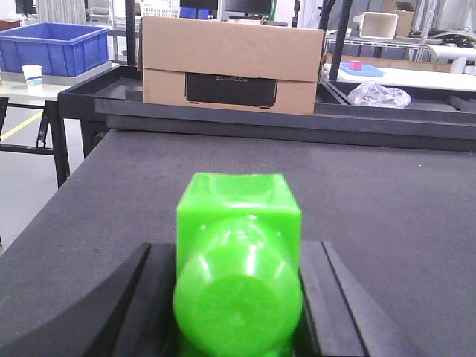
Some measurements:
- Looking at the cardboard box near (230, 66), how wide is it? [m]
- 0.21 m
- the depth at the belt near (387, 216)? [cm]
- 69 cm
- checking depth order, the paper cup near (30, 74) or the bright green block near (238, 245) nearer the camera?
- the bright green block
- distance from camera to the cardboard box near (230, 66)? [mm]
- 943 mm
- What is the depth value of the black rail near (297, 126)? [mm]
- 981 mm
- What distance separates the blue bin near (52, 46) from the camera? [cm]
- 145 cm
